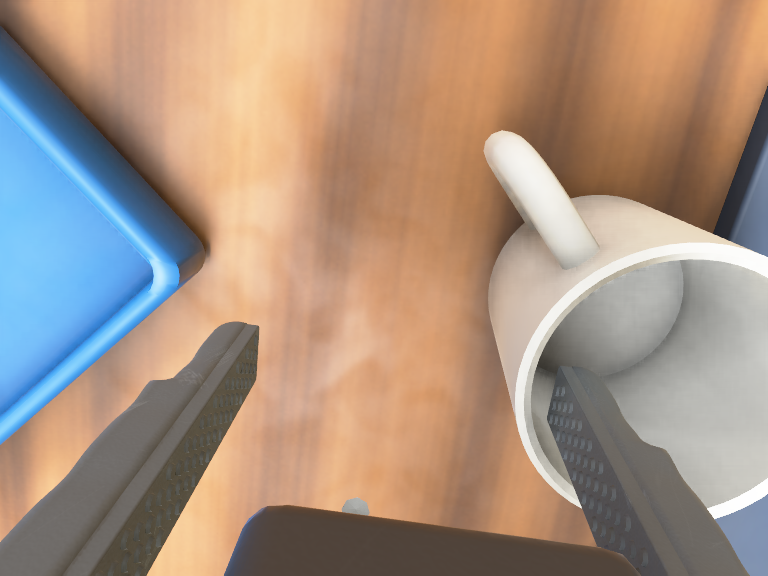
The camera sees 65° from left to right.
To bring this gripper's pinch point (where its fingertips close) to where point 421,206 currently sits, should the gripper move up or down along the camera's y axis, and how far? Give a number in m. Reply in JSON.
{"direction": "up", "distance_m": 0.054}

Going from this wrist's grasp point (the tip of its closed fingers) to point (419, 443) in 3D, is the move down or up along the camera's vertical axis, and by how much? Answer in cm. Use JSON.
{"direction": "down", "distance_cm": 4.3}

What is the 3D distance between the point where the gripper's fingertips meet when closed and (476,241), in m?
0.082

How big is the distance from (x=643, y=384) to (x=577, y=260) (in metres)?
0.093

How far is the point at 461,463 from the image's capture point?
0.858 feet

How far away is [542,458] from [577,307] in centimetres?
8.5

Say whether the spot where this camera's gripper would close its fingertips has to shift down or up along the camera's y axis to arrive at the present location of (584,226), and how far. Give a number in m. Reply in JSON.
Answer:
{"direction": "up", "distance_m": 0.039}

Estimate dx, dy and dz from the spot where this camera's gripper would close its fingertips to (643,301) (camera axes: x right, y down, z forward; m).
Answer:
(0.092, -0.018, 0.062)

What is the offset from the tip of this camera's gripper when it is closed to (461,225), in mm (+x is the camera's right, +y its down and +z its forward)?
(24, -47, 63)

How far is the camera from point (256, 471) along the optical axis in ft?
0.879

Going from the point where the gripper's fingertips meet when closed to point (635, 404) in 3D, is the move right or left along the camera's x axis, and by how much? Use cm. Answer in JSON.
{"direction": "right", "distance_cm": 8.4}

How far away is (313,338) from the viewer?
0.810ft

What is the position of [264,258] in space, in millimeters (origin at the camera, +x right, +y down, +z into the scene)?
(-47, -12, 238)

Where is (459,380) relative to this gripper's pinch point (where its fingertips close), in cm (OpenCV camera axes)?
(2.5, 1.5, 8.2)

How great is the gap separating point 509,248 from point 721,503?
0.331ft

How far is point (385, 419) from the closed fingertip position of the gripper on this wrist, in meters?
0.096

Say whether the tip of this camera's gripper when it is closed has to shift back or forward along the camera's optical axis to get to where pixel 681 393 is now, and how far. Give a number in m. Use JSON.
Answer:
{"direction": "forward", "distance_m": 0.040}

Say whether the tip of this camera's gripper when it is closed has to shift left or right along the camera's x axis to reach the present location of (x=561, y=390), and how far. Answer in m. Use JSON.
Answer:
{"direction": "right", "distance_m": 0.040}

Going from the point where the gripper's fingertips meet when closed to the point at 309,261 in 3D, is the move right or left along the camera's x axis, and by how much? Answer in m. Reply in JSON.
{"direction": "left", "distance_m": 0.035}

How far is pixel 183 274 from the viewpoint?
0.212 metres
